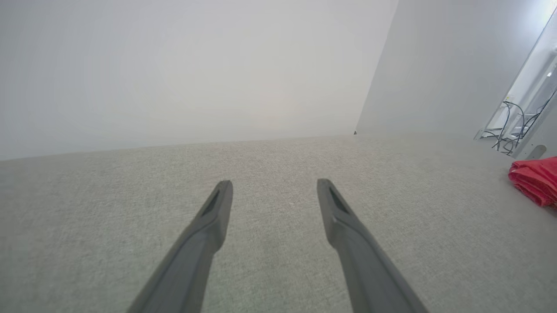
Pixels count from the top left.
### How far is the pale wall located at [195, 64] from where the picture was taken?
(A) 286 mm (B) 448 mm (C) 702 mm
B

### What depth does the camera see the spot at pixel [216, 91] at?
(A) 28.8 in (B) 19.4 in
B

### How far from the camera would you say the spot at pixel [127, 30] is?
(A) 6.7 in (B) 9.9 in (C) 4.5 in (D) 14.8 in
D

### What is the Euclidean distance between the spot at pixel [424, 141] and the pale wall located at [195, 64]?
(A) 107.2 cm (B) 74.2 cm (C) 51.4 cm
C

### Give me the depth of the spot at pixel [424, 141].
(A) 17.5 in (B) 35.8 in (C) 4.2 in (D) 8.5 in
A

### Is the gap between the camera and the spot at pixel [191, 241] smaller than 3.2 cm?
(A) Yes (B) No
B

